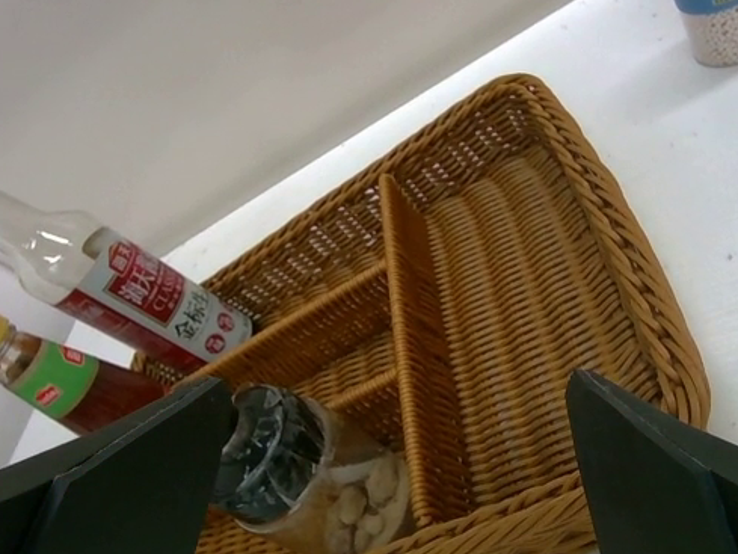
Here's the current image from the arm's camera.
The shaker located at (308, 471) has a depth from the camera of 249 mm.
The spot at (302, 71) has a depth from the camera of 628 mm.
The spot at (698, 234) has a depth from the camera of 302 mm.
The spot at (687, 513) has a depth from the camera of 79 mm.
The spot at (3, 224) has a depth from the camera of 375 mm.
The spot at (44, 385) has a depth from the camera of 341 mm.
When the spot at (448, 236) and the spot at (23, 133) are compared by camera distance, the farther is the spot at (23, 133).
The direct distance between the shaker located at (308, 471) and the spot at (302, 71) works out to 480 mm.
